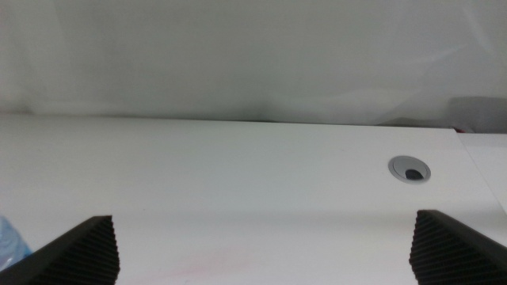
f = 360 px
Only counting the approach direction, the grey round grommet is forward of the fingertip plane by 36.8 centimetres.
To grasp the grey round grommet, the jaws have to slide right.
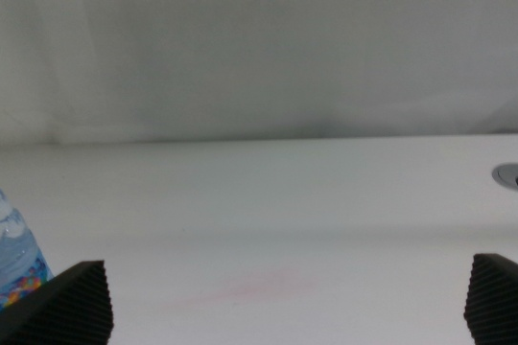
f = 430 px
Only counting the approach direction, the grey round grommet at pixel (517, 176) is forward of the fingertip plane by 35.2 centimetres.
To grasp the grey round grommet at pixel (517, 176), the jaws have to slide right.
